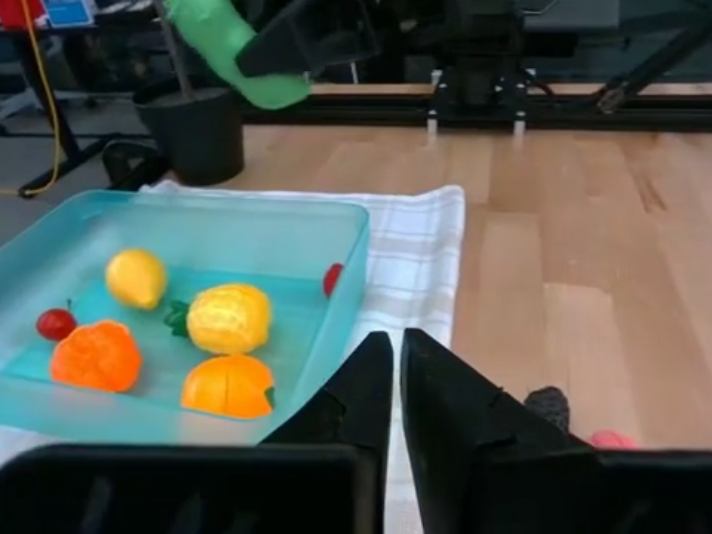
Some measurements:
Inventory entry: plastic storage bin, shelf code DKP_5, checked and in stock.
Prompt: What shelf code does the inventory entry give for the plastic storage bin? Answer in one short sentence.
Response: The shelf code is DKP_5.

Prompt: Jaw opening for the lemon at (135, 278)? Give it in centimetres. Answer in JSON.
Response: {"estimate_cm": 4.3}

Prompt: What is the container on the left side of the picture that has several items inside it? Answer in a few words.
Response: A translucent teal plastic bin

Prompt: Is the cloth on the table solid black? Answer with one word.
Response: No

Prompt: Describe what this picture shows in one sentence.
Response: A black gripper is held over a wooden table, where a translucent teal bin of toy fruits and vegetables sits on a white cloth.

